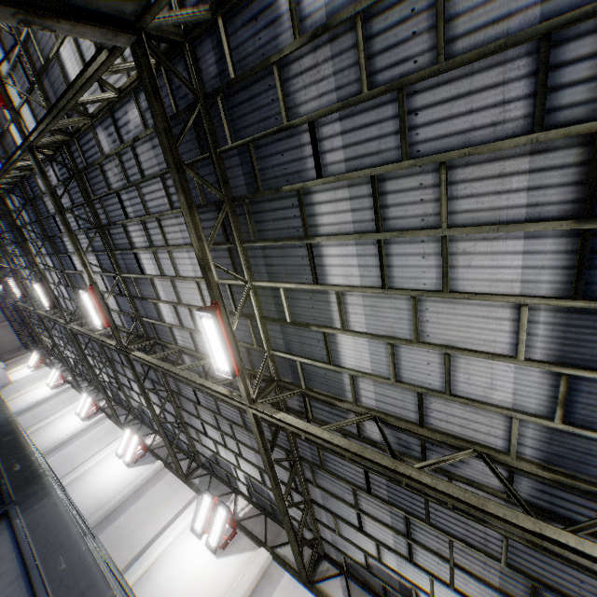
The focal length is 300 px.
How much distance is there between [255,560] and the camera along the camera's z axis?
1076 cm

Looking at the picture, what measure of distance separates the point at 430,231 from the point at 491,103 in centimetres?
155

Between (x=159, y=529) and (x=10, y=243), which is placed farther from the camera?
(x=10, y=243)

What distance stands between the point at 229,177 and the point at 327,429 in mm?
5635

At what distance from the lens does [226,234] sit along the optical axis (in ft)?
22.9

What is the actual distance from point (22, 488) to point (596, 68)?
7.57 meters

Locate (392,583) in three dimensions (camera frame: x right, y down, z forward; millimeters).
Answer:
(2765, 8406, 8805)

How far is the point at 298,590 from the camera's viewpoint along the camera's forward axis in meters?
9.91

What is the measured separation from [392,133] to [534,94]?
1.53 meters

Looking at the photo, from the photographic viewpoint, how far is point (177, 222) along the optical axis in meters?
8.09

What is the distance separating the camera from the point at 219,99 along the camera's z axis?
18.1 feet

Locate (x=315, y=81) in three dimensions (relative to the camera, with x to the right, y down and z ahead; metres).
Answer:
(0.26, -3.22, 4.43)

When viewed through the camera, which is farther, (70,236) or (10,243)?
(10,243)

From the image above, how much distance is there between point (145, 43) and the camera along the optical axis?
4.85m

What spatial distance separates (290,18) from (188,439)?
16.1 metres

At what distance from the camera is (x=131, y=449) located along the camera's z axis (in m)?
16.5

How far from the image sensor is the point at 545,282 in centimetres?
371

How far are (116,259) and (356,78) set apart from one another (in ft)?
36.2

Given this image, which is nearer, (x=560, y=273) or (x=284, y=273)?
(x=560, y=273)

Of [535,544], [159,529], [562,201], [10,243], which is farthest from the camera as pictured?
[10,243]

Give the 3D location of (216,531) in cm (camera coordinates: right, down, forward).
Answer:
(-319, 908, 1165)

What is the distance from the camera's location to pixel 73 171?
1041 cm

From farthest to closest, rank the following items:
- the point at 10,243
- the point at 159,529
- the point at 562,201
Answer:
the point at 10,243 → the point at 159,529 → the point at 562,201
